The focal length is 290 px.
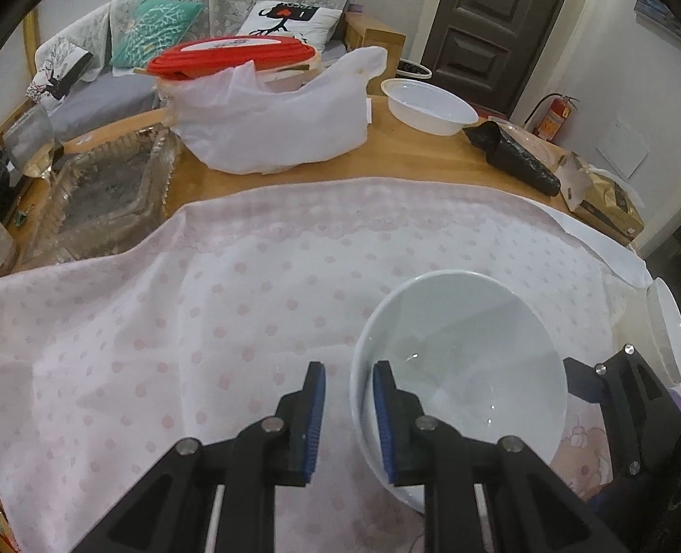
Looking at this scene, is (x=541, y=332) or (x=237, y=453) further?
(x=541, y=332)

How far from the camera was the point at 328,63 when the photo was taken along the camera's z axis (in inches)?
28.23

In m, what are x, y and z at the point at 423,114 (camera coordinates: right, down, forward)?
(0.101, -0.205, 0.307)

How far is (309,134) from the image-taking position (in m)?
0.20

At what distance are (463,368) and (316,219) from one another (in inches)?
6.00

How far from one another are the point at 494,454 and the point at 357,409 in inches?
2.14

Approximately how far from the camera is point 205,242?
0.20 m

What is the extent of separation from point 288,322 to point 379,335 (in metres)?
0.07

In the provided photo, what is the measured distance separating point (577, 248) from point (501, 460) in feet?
1.10

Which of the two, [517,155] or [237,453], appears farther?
[517,155]

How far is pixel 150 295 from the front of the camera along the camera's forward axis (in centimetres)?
16.2

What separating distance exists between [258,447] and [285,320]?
11.2cm

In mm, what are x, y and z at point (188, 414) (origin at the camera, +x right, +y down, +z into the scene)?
(-89, 78, 134)

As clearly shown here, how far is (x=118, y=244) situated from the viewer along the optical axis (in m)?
0.17

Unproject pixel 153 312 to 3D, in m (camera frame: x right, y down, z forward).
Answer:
(-0.124, 0.022, 0.159)

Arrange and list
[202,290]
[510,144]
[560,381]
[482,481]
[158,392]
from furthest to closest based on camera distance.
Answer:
1. [510,144]
2. [202,290]
3. [158,392]
4. [560,381]
5. [482,481]

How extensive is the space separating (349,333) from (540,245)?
23.7 centimetres

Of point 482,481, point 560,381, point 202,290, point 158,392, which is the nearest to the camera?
point 482,481

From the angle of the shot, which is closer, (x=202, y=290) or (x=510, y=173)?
(x=202, y=290)

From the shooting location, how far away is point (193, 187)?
23.2 centimetres

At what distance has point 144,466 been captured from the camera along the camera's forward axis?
11.1 centimetres

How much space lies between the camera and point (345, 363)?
0.547ft

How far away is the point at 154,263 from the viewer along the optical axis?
172 mm
